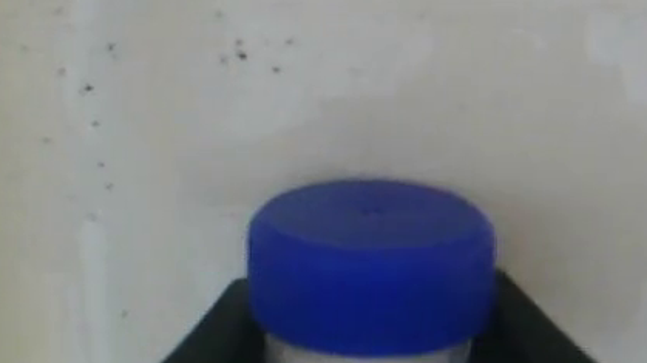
- How far does the camera sit from the dark blue cap?
- 9.2 cm
- Does the dark blue cap measure less than 7 cm from side to side?
- yes
